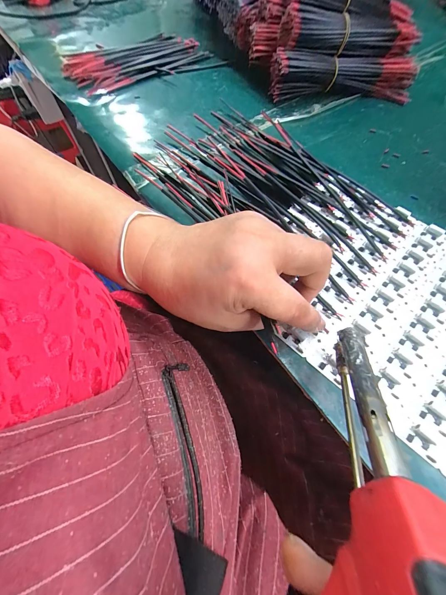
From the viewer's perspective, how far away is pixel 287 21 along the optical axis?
1.068 feet

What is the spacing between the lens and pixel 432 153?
0.321 m

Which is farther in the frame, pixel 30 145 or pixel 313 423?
pixel 313 423

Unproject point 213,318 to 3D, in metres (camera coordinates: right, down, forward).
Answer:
(-0.006, 0.014, 0.177)

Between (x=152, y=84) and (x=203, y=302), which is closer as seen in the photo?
(x=203, y=302)

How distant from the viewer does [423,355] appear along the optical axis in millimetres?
203

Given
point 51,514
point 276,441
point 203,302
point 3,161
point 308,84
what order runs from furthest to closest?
point 308,84 > point 276,441 > point 3,161 > point 203,302 > point 51,514

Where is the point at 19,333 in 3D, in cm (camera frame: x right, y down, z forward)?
(-8.7, 1.5, 11.1)

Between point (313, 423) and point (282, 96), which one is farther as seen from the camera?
point (282, 96)

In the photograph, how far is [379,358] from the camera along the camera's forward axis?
0.202 m

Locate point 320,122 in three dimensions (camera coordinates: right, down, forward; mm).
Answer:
(132, -237, 350)

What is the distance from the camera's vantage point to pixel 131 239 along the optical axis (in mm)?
190

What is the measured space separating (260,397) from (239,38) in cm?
52.3

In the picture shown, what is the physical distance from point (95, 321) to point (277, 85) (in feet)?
1.305

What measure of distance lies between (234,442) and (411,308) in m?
0.199

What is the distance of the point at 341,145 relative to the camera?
1.078ft

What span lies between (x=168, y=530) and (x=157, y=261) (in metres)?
0.161

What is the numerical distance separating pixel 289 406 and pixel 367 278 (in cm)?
16.1

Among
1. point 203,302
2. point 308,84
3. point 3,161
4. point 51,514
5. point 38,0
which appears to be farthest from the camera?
point 38,0

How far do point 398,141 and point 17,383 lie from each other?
447 mm

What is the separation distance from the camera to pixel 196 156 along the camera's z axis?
0.315 meters

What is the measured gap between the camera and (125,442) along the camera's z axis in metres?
0.134

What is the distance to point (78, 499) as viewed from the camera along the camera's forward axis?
0.102m
